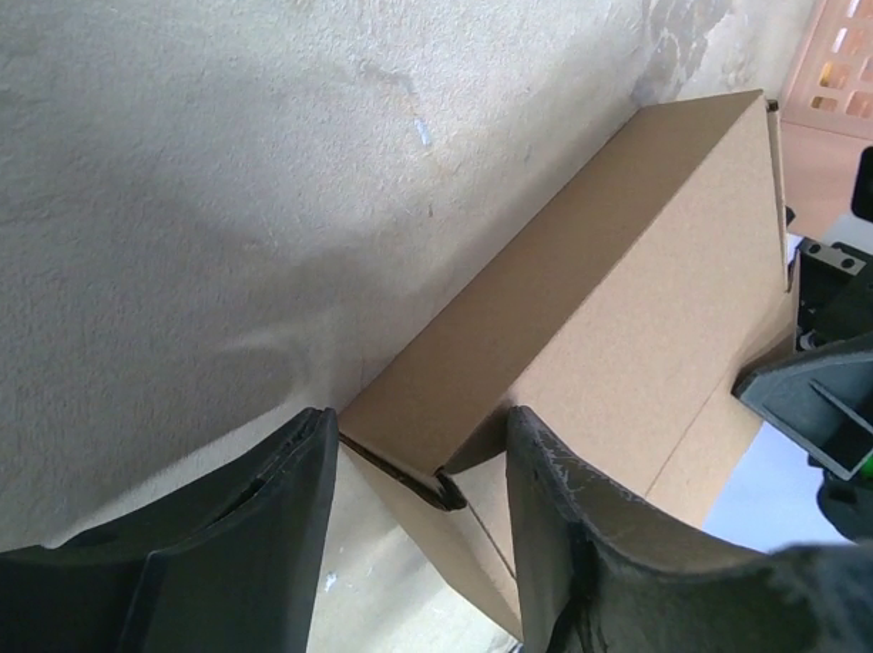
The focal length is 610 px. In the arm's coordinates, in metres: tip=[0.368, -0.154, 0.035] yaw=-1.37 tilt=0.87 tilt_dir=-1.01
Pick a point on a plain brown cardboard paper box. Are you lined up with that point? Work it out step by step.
Plain brown cardboard paper box: at (605, 329)
Spot straight below the gripper: (334, 367)
Error right in the image ≈ 0.067 m
Error up in the image ≈ 0.002 m
Image right, in the arm's axes = (cos(yaw), sin(yaw)) = (cos(-1.37), sin(-1.37)) = (0.199, -0.980)
Image up, in the arm's axes = (-sin(yaw), cos(yaw)) = (0.980, 0.199)
Move = error right × image right + error up × image up = 0.067 × (0.199, -0.980) + 0.002 × (0.980, 0.199) = (0.015, -0.065) m
Target = tip + move = (0.368, -0.154) + (0.015, -0.065) = (0.383, -0.219) m
Distance to move = √(0.015² + (-0.065)²) = 0.067 m
Lined up (within 0.02 m)? 0.067 ≥ 0.02, so no
